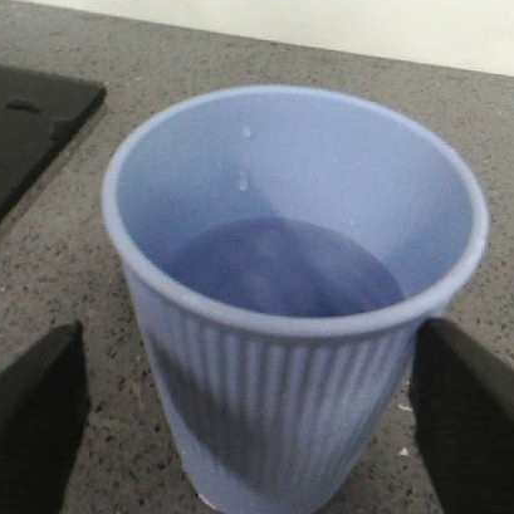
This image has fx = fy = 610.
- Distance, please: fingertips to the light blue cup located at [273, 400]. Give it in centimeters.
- 0.8 centimeters.
